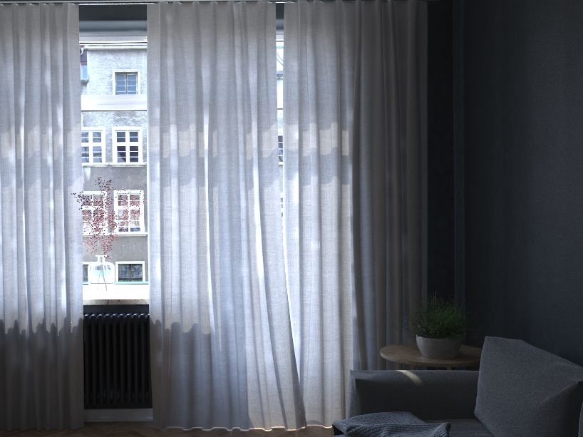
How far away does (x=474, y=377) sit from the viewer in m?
3.02

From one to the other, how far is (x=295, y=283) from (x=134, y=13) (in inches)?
83.5

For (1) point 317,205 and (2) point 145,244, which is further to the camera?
(2) point 145,244

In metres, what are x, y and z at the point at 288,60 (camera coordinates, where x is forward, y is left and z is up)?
(4.16, 0.02, 1.03)

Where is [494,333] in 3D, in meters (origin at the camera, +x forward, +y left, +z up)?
(3.65, -1.16, -0.66)

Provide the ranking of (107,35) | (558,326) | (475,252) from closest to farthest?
1. (558,326)
2. (475,252)
3. (107,35)

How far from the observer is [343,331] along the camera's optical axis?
13.5 feet

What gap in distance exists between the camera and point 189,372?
4.05 meters

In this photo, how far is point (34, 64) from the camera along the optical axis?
13.4 feet

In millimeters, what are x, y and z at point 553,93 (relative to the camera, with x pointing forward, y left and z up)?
(2937, -1184, 567)

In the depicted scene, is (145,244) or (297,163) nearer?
(297,163)

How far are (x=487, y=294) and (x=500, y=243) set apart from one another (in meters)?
0.36

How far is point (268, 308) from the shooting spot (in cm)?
405

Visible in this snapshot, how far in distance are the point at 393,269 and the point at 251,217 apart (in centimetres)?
99

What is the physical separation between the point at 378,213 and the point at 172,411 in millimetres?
1867

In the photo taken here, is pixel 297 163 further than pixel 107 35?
No

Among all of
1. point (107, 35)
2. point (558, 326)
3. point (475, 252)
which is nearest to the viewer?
point (558, 326)

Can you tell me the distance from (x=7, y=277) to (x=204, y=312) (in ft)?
4.25

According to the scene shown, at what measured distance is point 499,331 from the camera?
3.58 m

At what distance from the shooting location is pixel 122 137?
4476 mm

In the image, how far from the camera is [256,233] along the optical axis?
13.5 feet

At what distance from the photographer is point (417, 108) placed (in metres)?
4.16

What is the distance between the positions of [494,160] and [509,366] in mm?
1426
